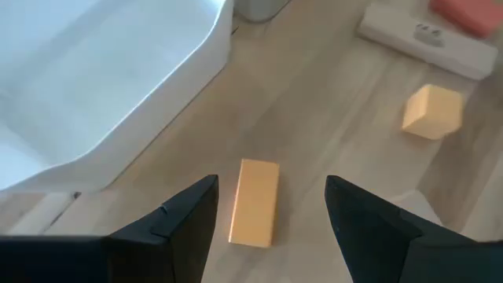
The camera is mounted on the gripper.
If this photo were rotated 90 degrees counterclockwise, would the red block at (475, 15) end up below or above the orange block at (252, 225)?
above
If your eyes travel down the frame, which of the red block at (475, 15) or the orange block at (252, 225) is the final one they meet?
the orange block
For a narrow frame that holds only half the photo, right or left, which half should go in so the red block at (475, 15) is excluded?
left
